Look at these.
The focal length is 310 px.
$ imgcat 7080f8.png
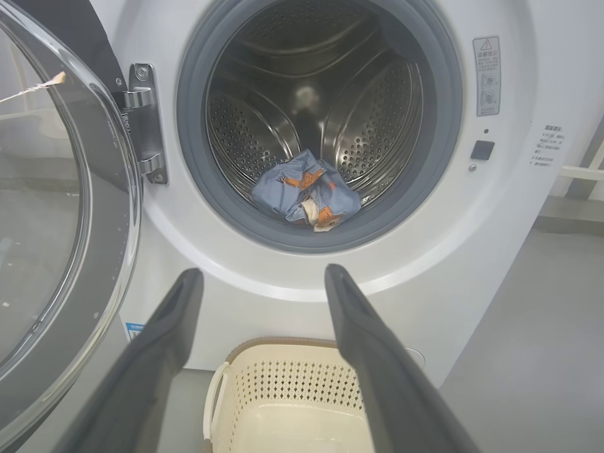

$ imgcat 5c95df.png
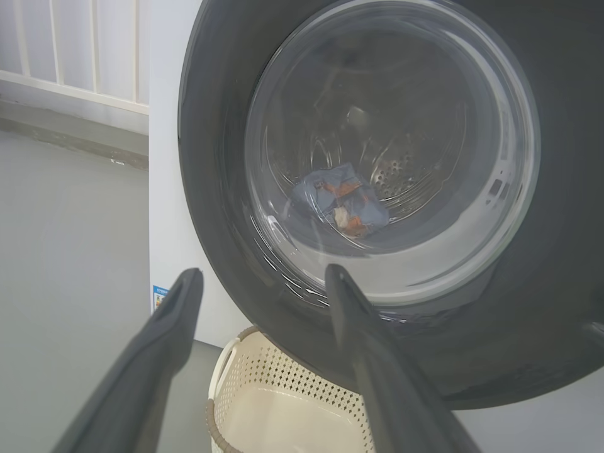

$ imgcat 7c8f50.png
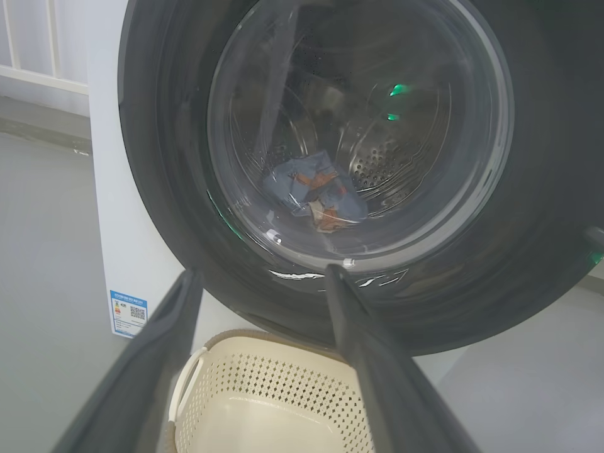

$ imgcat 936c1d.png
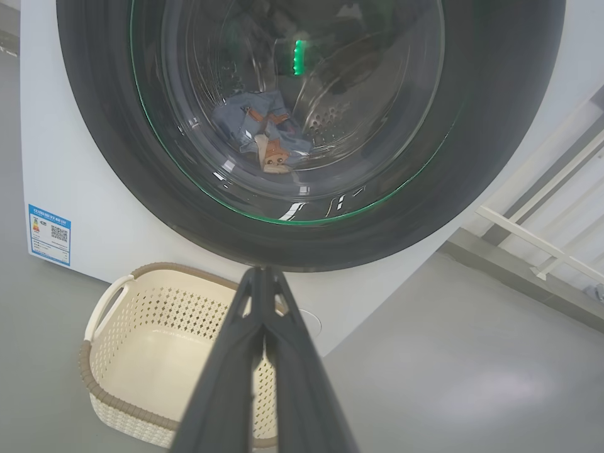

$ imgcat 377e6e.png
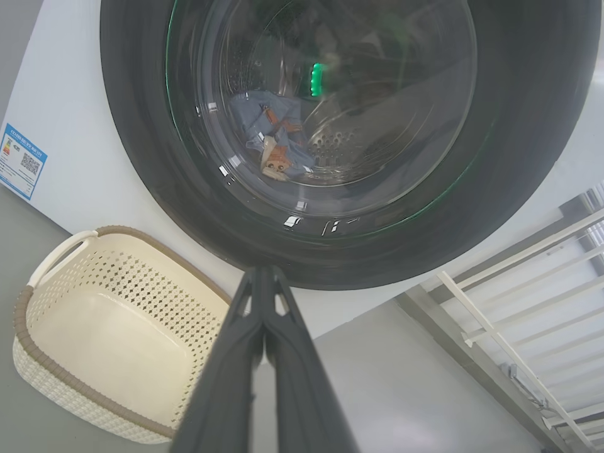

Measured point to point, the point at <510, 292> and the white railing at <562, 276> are twenty-four centimetres apart.
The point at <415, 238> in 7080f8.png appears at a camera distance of forty-four centimetres.
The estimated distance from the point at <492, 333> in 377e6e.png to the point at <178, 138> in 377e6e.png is two hundred centimetres.
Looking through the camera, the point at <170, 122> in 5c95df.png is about forty-one centimetres away.
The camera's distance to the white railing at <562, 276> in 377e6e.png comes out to one hundred fifty-eight centimetres.
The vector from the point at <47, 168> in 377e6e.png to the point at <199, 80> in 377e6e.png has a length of twenty-eight centimetres.
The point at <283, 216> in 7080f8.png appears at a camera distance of forty-seven centimetres.
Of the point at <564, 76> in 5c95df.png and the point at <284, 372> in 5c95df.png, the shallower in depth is the point at <564, 76> in 5c95df.png.
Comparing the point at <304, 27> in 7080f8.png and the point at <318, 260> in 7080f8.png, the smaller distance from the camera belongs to the point at <318, 260> in 7080f8.png.
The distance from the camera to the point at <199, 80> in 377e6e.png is thirty-six centimetres.
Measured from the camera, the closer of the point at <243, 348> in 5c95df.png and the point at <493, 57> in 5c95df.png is the point at <493, 57> in 5c95df.png.
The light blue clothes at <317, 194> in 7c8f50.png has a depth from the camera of forty-six centimetres.
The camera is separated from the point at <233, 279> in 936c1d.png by fifty-one centimetres.
